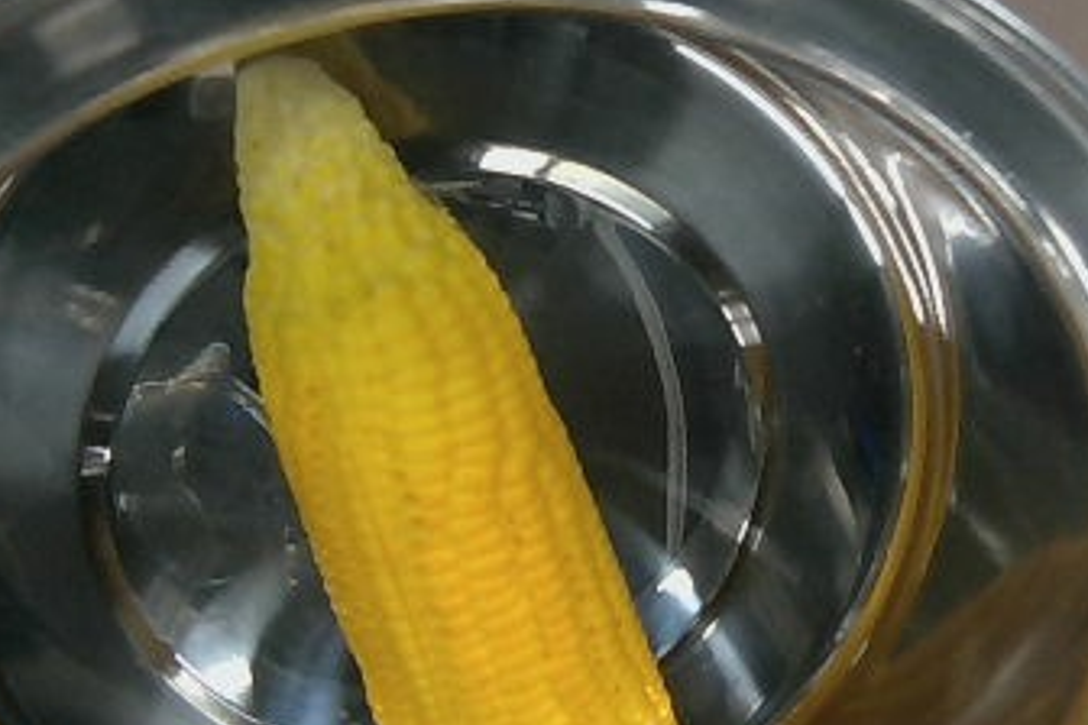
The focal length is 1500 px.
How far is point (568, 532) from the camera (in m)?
0.257
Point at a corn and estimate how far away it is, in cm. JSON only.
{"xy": [438, 487], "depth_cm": 24.0}
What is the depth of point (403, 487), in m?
0.239
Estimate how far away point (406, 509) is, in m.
0.240
